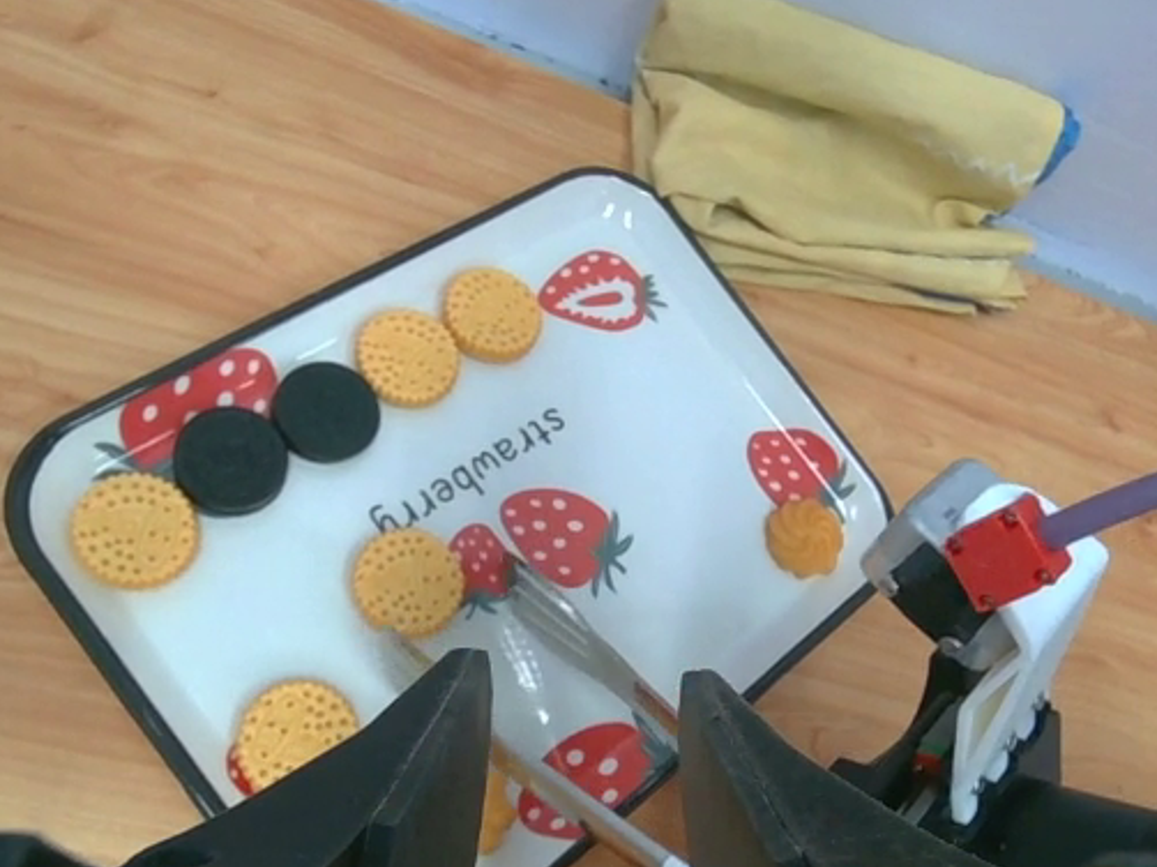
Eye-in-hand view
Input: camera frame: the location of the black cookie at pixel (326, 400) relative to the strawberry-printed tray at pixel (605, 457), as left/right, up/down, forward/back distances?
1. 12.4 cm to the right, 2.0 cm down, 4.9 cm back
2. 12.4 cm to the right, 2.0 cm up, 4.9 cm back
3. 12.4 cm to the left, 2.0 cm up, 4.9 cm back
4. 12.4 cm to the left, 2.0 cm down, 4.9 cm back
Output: 3
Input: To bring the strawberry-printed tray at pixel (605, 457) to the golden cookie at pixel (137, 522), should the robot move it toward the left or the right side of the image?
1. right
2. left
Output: 2
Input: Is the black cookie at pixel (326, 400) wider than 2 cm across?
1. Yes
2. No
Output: 1
